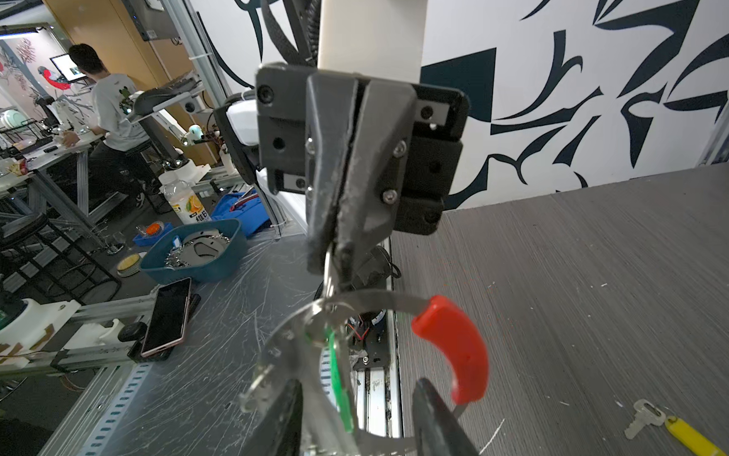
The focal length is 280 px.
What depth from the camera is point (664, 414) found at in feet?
1.042

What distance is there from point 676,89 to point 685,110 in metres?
0.060

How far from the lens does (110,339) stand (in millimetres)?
569

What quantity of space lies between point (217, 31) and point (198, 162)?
85.9 centimetres

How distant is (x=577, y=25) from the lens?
51.9cm

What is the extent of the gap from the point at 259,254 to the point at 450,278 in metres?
0.458

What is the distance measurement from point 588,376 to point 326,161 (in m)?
0.453

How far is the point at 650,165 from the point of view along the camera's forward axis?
668 mm

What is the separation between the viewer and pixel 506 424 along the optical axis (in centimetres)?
34.1

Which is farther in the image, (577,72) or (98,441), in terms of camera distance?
(577,72)

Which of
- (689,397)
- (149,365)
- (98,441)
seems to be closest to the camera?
(689,397)

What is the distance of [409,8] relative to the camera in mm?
116

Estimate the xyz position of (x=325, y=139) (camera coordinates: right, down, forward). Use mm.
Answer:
(-13, -27, 91)

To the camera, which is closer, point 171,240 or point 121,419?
point 121,419

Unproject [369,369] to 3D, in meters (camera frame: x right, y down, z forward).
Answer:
(0.007, 0.205, 0.425)

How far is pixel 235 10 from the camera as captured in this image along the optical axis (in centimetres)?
51.0

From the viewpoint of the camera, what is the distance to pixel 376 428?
365 mm

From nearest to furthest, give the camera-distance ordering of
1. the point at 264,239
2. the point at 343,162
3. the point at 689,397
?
the point at 343,162, the point at 689,397, the point at 264,239

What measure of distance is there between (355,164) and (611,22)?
2.302ft

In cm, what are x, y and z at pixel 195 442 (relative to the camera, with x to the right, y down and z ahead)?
(-24.4, 29.3, 39.5)

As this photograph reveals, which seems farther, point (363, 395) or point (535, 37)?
point (535, 37)

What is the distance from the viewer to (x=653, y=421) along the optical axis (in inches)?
12.43

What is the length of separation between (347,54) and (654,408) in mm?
475
